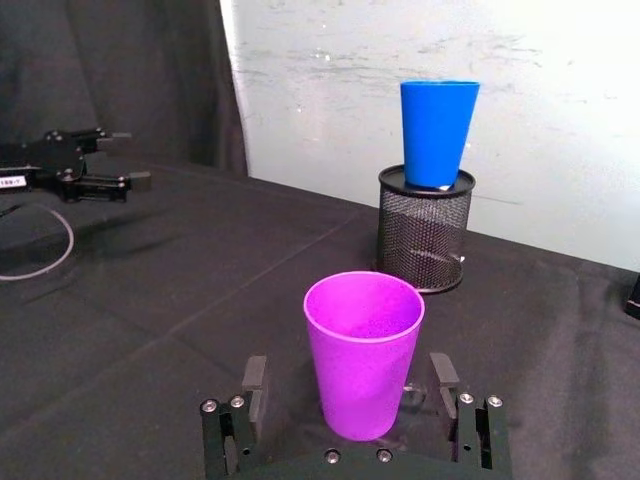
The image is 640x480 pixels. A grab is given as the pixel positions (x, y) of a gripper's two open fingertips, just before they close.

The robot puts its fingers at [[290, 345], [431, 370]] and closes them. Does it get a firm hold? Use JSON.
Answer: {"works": true}

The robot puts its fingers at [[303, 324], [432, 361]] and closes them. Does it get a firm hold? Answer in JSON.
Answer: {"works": true}

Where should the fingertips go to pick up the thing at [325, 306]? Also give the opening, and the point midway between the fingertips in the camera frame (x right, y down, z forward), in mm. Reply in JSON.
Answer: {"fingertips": [[287, 337], [439, 348]], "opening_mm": 84, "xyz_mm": [24, 57, 219]}

